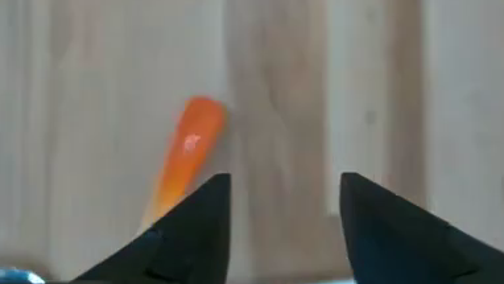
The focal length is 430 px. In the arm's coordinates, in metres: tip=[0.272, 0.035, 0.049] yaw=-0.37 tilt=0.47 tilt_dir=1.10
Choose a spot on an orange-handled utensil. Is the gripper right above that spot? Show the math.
Orange-handled utensil: pixel (205, 114)
Going straight down, the gripper lands at: (269, 187)
Offset right in the picture ~ -0.025 m
Offset up in the picture ~ 0.029 m
Picture right, in the arm's axes = (cos(yaw), sin(yaw)) = (cos(-0.37), sin(-0.37)) = (0.932, -0.362)
Picture up, in the arm's axes = (-sin(yaw), cos(yaw)) = (0.362, 0.932)
Move = offset right * picture right + offset up * picture up = -0.025 * (0.932, -0.362) + 0.029 * (0.362, 0.932) = (-0.013, 0.036) m
Target = tip + move = (0.272, 0.035) + (-0.013, 0.036) = (0.259, 0.071) m
Length of the move = sqrt((-0.013)**2 + 0.036**2) = 0.038 m
Lined up (within 0.02 m)? 0.038 >= 0.02, so no
